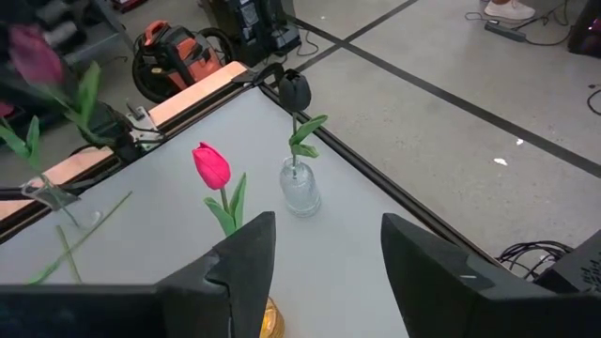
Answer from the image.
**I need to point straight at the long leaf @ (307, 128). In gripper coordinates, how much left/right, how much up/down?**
It's 0.2 in left and 1.0 in down in the gripper's frame.

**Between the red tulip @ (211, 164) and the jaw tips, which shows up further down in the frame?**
The jaw tips are further down in the frame.

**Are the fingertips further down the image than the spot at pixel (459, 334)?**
No.

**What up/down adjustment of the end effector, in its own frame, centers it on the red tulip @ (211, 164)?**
Shift 1.4 in down.

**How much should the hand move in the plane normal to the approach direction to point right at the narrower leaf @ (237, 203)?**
Move 3.1 in left and 3.3 in down.

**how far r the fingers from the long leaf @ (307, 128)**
That's about 10.8 in.

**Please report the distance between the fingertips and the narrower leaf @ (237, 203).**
I estimate 8.6 in.

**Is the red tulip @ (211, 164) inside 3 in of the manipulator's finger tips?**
no

